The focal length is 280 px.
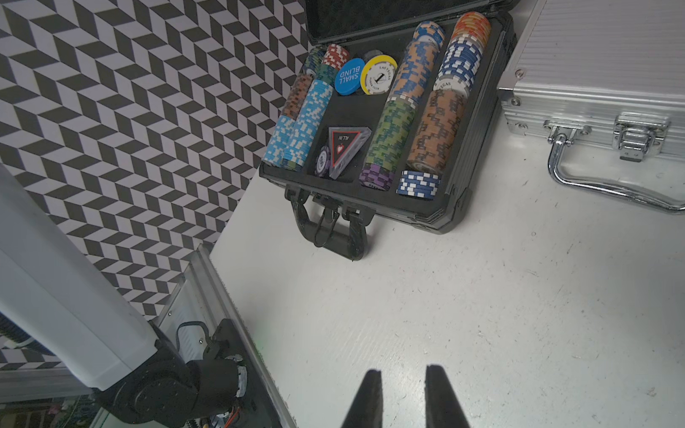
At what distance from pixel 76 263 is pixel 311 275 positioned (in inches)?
8.72

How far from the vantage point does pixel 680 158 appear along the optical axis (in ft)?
0.58

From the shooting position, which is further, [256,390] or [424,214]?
[256,390]

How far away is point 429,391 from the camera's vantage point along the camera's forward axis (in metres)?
0.08

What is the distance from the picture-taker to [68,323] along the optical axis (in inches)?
10.63

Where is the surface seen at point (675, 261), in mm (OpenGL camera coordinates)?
(226, -30, -168)

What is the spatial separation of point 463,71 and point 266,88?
1.282 feet

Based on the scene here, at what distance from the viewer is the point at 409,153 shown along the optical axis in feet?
0.86

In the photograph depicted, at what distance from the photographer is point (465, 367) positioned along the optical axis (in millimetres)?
228

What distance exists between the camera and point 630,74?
6.57 inches

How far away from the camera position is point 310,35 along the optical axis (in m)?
0.45

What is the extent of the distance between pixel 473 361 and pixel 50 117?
0.57 metres

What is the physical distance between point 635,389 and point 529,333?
0.07 meters

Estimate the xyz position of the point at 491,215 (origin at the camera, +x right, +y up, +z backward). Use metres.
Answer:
(0.141, -0.002, -0.253)

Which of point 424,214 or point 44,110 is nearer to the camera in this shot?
point 424,214

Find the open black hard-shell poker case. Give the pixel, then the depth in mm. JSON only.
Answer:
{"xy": [416, 215], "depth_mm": 244}

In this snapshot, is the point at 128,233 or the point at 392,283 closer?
the point at 392,283

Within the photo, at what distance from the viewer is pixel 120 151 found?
1.535 feet
